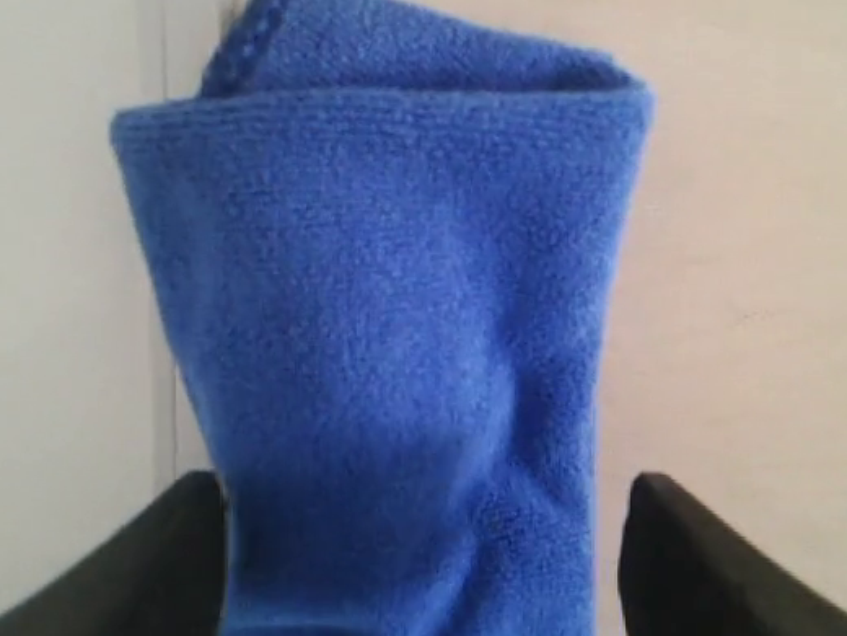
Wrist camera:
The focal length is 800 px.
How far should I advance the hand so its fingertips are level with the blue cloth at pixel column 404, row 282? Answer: Roughly 13 mm.
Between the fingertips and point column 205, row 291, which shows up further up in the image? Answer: Point column 205, row 291.
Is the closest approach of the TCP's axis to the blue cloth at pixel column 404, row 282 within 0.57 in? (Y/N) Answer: N
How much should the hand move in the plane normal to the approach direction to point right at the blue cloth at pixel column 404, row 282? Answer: Left by 4 mm, up by 34 mm.
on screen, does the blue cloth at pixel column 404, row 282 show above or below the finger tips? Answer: Above.
